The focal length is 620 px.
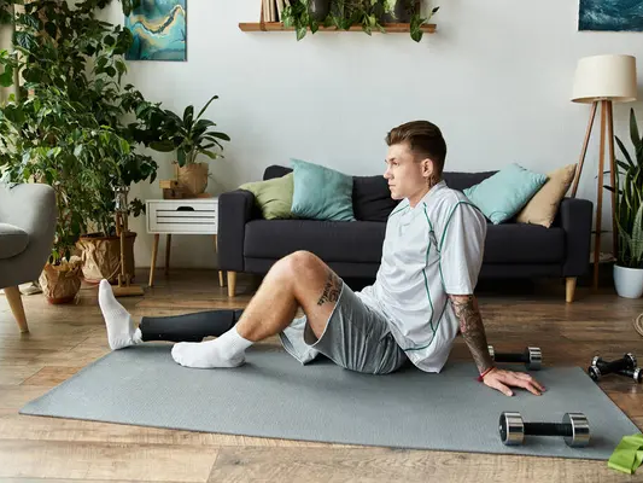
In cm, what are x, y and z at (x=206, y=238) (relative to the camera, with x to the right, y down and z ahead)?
(-83, -2, 454)

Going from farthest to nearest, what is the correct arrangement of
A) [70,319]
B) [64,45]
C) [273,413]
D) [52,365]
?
[64,45] > [70,319] > [52,365] > [273,413]

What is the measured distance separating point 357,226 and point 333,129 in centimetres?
111

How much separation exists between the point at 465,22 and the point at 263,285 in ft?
9.89

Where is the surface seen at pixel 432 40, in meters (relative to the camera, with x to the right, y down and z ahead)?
(0.77, -1.39, 4.28)

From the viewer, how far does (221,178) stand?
4.49m

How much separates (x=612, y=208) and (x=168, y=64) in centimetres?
323

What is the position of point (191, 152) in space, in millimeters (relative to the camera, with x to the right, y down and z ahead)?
(-867, -591, 4173)

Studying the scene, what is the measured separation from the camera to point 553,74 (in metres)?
4.26

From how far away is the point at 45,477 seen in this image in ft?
5.01

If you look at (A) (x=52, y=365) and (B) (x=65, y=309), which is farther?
(B) (x=65, y=309)

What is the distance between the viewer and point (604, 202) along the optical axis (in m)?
4.31

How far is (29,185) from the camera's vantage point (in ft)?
9.35

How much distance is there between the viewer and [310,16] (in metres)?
4.13

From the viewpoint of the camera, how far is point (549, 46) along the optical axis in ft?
13.9

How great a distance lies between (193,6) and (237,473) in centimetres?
362

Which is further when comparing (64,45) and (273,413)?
(64,45)

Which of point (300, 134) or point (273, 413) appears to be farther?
point (300, 134)

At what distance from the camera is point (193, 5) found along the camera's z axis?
14.2 feet

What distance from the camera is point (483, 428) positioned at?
1.78 meters

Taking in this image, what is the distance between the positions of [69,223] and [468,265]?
2.52 meters

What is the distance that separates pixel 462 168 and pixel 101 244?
8.05 feet

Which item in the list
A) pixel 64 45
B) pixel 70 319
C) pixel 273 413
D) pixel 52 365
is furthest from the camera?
pixel 64 45
